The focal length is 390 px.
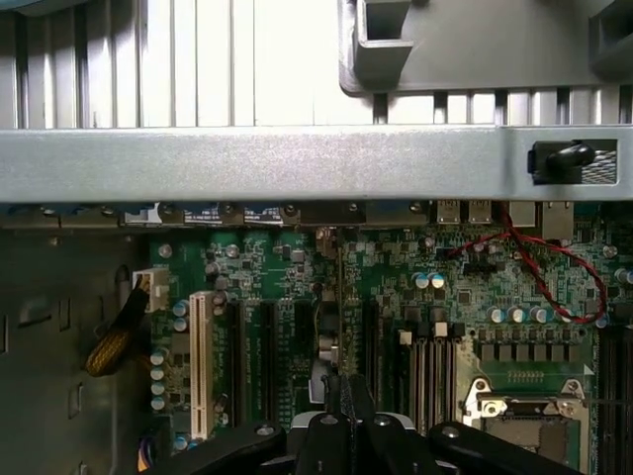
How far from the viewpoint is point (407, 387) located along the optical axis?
0.23m

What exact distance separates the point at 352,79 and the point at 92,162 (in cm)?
19.6

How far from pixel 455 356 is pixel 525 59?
19.2cm

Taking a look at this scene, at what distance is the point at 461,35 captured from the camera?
24.5 cm

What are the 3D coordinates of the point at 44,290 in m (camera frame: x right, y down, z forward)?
(-0.114, 0.020, 0.162)

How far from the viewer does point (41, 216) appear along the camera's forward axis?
0.13 metres

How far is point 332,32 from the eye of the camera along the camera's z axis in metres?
0.25

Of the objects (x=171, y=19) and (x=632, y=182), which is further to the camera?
(x=171, y=19)

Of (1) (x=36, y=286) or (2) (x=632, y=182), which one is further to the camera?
(1) (x=36, y=286)

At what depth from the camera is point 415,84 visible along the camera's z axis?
0.811 ft

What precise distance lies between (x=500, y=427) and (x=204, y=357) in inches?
7.27

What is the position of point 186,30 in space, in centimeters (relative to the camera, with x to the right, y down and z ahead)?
(-8.5, -13.9, 25.3)

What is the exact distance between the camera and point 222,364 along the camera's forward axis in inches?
9.52

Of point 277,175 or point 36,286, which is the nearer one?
point 277,175

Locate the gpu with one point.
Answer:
[339, 297]

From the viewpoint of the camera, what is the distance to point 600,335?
0.23 meters

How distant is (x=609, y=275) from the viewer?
23.4cm

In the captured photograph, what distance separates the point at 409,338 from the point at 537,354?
8.1 cm
